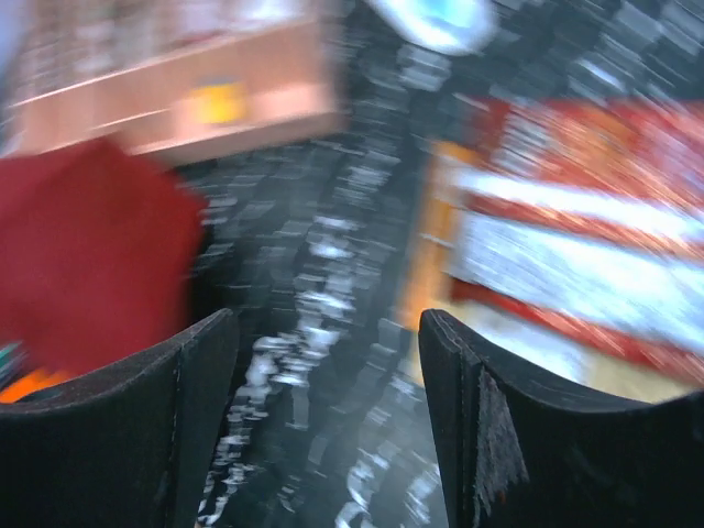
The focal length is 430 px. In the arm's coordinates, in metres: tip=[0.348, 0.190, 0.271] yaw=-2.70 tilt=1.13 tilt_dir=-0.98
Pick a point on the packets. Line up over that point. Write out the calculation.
Packets: at (583, 242)
Spot straight below the gripper: (421, 349)
Gap right in the picture: about 0.128 m
Gap up in the picture: about 0.070 m
Picture right, in the arm's axes = (cos(yaw), sin(yaw)) = (cos(-2.70), sin(-2.70)) = (-0.904, -0.427)
Picture up, in the arm's axes = (-sin(yaw), cos(yaw)) = (0.427, -0.904)
Move = gap right * picture right + gap up * picture up = 0.128 * (-0.904, -0.427) + 0.070 * (0.427, -0.904) = (-0.086, -0.118) m
Target = tip + move = (0.348, 0.190) + (-0.086, -0.118) = (0.262, 0.072) m
Distance to move = sqrt((-0.086)^2 + (-0.118)^2) = 0.146 m
Lined up before the move (within 0.02 m)? 0.146 >= 0.02, so no
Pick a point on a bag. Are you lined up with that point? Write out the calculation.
Bag: at (88, 253)
Spot straight below the gripper: (421, 349)
Gap right in the picture: about -0.205 m
Gap up in the picture: about 0.062 m
Picture right, in the arm's axes = (cos(yaw), sin(yaw)) = (cos(-2.70), sin(-2.70)) = (-0.904, -0.427)
Picture up, in the arm's axes = (-sin(yaw), cos(yaw)) = (0.427, -0.904)
Move = gap right * picture right + gap up * picture up = -0.205 * (-0.904, -0.427) + 0.062 * (0.427, -0.904) = (0.212, 0.031) m
Target = tip + move = (0.348, 0.190) + (0.212, 0.031) = (0.560, 0.221) m
Distance to move = sqrt(0.212^2 + 0.031^2) = 0.214 m
Lined up (within 0.02 m)? 0.214 >= 0.02, so no
